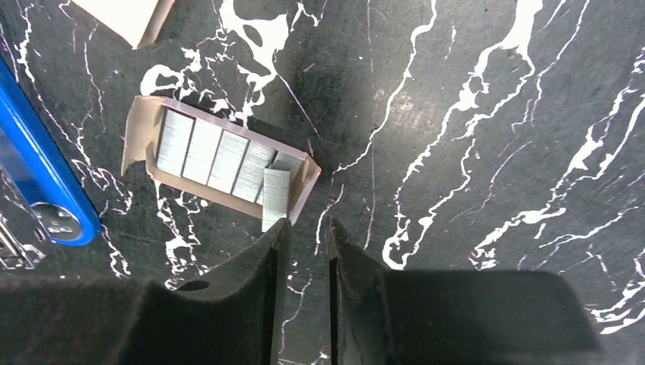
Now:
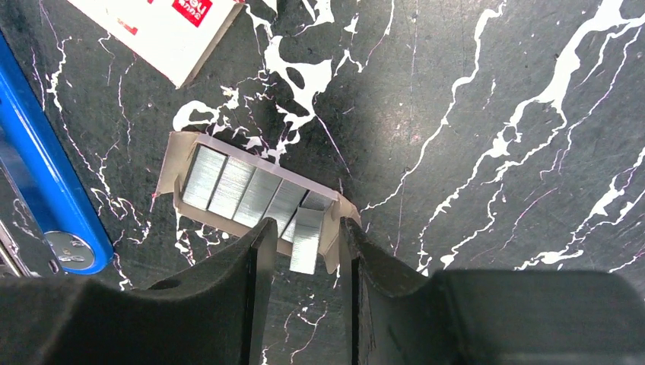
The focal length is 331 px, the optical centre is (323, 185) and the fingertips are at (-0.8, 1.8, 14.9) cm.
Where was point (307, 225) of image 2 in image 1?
[277, 187]
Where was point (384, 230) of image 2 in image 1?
[358, 192]
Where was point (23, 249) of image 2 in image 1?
[12, 221]
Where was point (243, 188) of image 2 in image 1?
[213, 153]
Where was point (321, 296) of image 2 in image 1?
[304, 264]
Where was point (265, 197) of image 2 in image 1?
[236, 160]
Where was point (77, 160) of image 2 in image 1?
[55, 131]
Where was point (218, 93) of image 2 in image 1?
[180, 55]
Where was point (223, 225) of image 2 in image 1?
[199, 191]
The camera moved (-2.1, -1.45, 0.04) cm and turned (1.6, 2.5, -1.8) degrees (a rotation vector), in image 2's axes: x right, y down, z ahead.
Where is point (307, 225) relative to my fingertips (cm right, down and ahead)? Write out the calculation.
Same point in image 1: (277, 187)
Lens distortion: small
With the camera's turn undone = (277, 187) rotated by (-1.6, -2.5, 1.8) degrees = (262, 195)
Parallax in x = 262 - 307 = -45 px
Pixels from centre = 262 - 323 = -61 px
Depth = (focal length × move right - pixels from centre × move ahead) / parallax = (331 × (-2.1) - (-61) × 0.04) / (-45) = (-695.1 - (-2.44)) / (-45) = -692.66 / (-45) = 15.4 cm
Right of the camera = (x - centre x) × depth / focal length = (307 - 323) × 15.4 / 331 = -0.7 cm
Down from the camera = (y - centre y) × depth / focal length = (225 - 185) × 15.4 / 331 = 1.9 cm
Offset = (right, down, depth) - fingertips = (-0.7, 1.9, 15.4) - (-0.8, 1.8, 14.9) = (0.1, 0.1, 0.5) cm
Is that point where the fingertips would close? yes
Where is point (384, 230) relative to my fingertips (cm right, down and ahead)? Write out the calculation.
Same point in image 1: (358, 192)
Lens distortion: small
With the camera's turn undone = (358, 192) rotated by (-1.6, -2.5, 1.8) degrees = (343, 202)
Parallax in x = 343 - 384 = -41 px
Pixels from centre = 343 - 323 = 20 px
Depth = (focal length × move right - pixels from centre × move ahead) / parallax = (331 × (-2.1) - 20 × 0.04) / (-41) = (-695.1 - 0.8) / (-41) = -695.9 / (-41) = 17.0 cm
Right of the camera = (x - centre x) × depth / focal length = (384 - 323) × 17.0 / 331 = 3.1 cm
Down from the camera = (y - centre y) × depth / focal length = (230 - 185) × 17.0 / 331 = 2.3 cm
Offset = (right, down, depth) - fingertips = (3.1, 2.3, 17.0) - (-0.8, 1.8, 14.9) = (3.9, 0.5, 2.1) cm
Is that point where the fingertips would close? no
